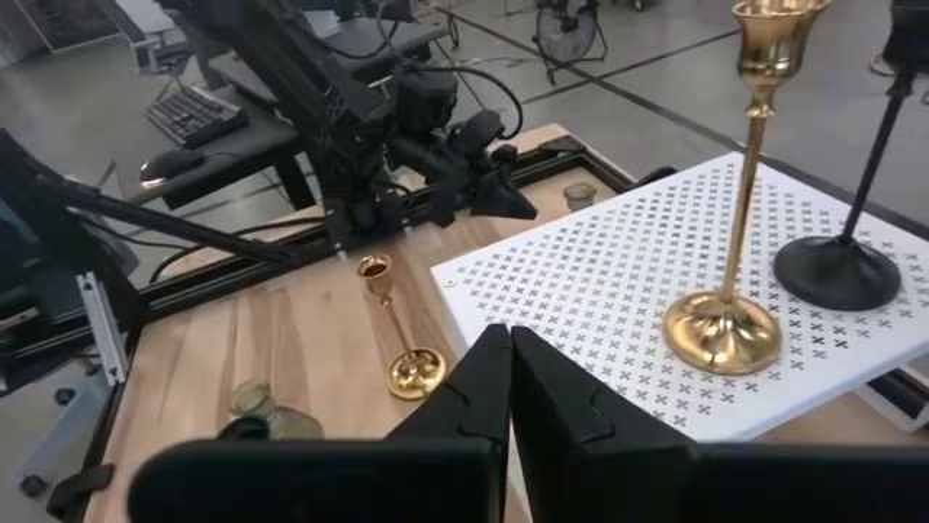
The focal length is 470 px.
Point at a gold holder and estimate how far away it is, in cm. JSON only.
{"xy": [720, 331], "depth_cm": 28.5}
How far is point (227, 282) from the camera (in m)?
0.710
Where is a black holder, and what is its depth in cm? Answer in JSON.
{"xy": [833, 270], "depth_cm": 29.6}
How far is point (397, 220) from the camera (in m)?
0.734
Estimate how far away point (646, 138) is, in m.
2.571
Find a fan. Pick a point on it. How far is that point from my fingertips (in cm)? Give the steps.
Where the fingertips would meet: at (512, 345), depth ≈ 10.9 cm
Fan: at (569, 29), depth ≈ 343.7 cm
Ahead = object depth − fingertip depth = 343.7 − 10.9 = 332.8 cm
Right of the fingertips ≈ 74.4 cm
Down from the fingertips ≈ -173.1 cm
Distance = √(ahead² + right² + down²) = √(332.8² + 74.4² + (-173.1)²) = 382.4 cm
